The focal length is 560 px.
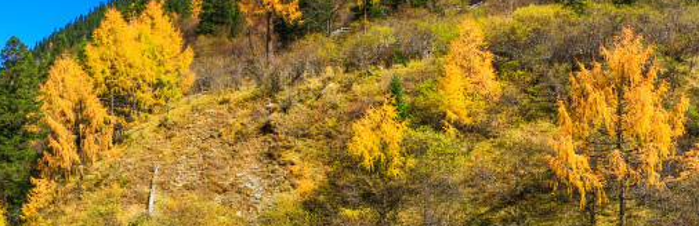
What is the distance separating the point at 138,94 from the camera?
111ft

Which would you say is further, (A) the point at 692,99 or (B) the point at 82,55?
(B) the point at 82,55

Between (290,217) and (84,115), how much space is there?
581 inches

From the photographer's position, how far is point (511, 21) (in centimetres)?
3572

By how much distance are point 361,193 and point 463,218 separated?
4.77 meters

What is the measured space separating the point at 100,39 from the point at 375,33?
18.4 m

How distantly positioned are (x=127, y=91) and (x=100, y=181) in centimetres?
664

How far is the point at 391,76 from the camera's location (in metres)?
32.5

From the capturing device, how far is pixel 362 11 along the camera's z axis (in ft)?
149

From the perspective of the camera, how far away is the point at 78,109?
32062 millimetres

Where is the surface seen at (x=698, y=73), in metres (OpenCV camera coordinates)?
(17.68, -1.99, 27.90)

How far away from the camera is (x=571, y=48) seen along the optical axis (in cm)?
3133

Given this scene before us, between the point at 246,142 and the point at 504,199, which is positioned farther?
the point at 246,142

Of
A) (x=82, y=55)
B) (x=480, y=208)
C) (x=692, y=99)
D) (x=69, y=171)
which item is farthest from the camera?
(x=82, y=55)

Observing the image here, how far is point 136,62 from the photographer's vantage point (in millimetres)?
33507

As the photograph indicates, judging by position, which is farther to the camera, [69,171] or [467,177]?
[69,171]

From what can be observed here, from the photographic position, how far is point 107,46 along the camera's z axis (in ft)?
117

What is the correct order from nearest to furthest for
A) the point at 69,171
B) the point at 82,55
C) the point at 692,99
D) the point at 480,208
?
the point at 480,208 → the point at 692,99 → the point at 69,171 → the point at 82,55

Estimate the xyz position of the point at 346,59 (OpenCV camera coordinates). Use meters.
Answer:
(-0.21, -3.36, 35.94)

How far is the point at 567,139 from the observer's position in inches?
695

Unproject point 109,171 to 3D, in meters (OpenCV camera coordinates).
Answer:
(-12.75, 3.15, 30.28)

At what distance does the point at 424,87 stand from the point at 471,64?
10.4ft

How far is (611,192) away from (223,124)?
67.0 ft
